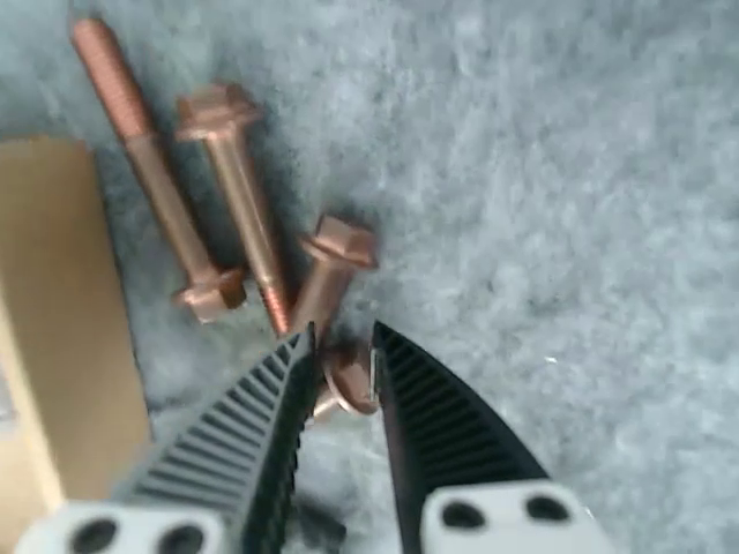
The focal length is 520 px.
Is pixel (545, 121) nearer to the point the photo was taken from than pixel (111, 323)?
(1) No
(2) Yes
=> (2) Yes
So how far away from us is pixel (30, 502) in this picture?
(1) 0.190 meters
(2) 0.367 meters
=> (1) 0.190 meters
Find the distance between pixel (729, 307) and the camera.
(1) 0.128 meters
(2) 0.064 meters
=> (1) 0.128 meters
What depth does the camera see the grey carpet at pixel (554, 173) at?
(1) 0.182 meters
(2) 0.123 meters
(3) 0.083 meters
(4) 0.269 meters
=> (2) 0.123 meters
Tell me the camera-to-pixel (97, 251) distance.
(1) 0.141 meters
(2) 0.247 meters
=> (1) 0.141 meters
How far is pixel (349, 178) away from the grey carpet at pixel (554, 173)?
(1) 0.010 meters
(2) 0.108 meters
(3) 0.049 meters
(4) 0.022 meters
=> (3) 0.049 meters
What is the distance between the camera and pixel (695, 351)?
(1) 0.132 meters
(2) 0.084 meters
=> (1) 0.132 meters
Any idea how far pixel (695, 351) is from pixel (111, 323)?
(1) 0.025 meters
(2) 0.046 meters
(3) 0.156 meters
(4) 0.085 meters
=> (3) 0.156 meters
